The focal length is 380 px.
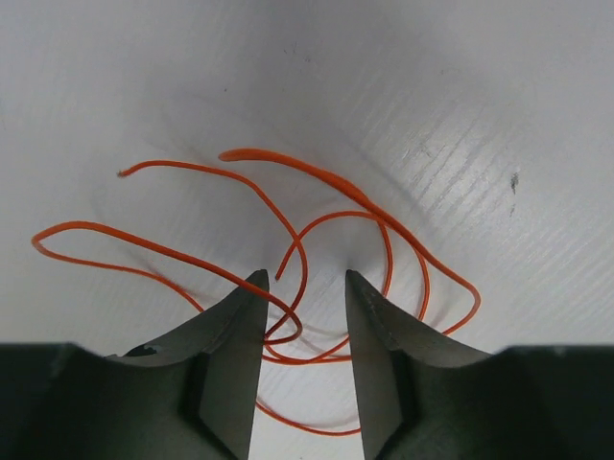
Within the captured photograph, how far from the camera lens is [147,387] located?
0.150 ft

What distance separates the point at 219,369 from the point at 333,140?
0.087 metres

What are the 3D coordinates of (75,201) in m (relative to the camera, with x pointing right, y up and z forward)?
(-0.088, 0.015, 0.150)

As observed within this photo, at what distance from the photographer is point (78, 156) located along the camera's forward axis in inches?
5.57

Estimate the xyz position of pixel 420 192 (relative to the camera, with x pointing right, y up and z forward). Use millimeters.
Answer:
(45, 17, 134)

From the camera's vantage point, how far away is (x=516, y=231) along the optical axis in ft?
0.450

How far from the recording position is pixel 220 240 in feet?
0.497

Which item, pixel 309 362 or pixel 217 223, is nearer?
pixel 217 223

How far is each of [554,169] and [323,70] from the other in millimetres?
87

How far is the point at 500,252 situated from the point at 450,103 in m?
0.061

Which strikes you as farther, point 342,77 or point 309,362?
point 309,362

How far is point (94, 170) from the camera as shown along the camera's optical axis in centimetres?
14.3

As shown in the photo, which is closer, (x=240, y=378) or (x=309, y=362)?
(x=240, y=378)

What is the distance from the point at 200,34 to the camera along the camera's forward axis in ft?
0.391

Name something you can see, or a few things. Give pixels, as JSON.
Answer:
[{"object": "wire", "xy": [296, 240]}]

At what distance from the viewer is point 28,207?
153 mm

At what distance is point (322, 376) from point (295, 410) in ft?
0.095

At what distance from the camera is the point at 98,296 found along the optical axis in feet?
0.561
